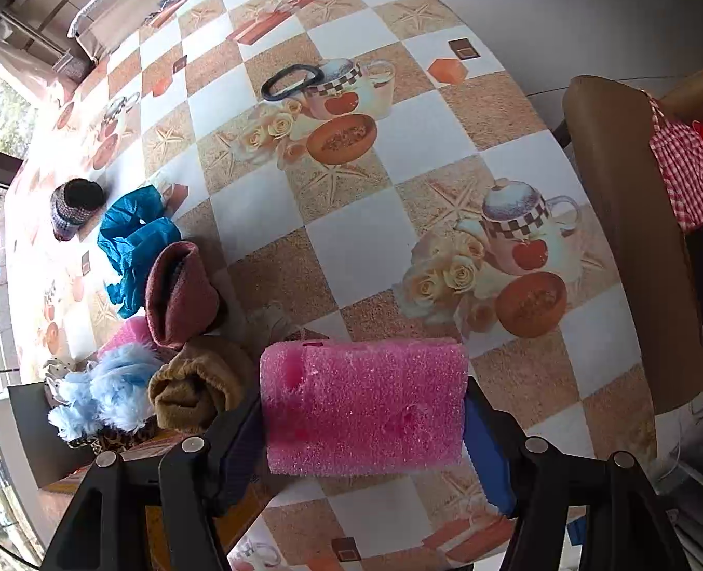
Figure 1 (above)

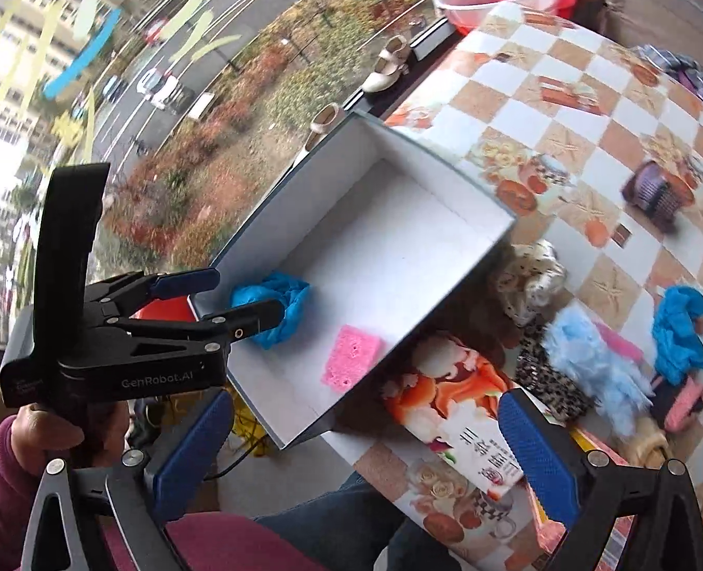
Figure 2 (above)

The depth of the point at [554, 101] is 313 mm.
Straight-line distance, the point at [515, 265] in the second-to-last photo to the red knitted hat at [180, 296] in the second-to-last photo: 211 mm.
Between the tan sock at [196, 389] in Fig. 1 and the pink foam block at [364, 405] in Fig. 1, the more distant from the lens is the tan sock.
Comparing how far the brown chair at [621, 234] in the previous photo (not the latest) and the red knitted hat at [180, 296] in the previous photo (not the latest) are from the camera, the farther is the brown chair.
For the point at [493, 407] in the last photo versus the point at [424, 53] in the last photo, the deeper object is the point at [424, 53] in the last photo.
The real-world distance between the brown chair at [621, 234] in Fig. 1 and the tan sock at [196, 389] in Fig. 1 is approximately 434 mm.
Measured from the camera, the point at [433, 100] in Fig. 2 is 381 mm away.
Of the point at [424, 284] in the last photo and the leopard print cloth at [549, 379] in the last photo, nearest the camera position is the leopard print cloth at [549, 379] in the last photo.
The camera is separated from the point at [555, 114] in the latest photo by 311 mm.
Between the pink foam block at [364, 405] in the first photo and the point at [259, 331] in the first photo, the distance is 140 mm.
